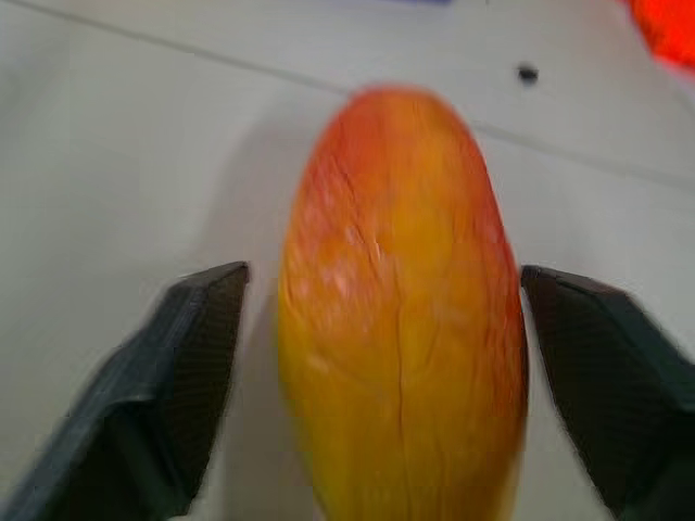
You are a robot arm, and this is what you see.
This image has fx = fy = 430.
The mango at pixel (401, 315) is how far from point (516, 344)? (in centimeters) Just about 2.3 cm.
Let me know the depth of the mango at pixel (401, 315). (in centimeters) Around 6.6 cm.
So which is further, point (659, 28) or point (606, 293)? Point (659, 28) is the farther one.
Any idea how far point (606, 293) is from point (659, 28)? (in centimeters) That's roughly 28.5 cm.
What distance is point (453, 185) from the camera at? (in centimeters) Point (453, 185) sits about 8.4 cm away.
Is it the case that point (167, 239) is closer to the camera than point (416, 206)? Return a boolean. False
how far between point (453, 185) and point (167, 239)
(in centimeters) Roughly 8.2 cm.
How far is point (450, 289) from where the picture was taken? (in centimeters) 7.0 cm.
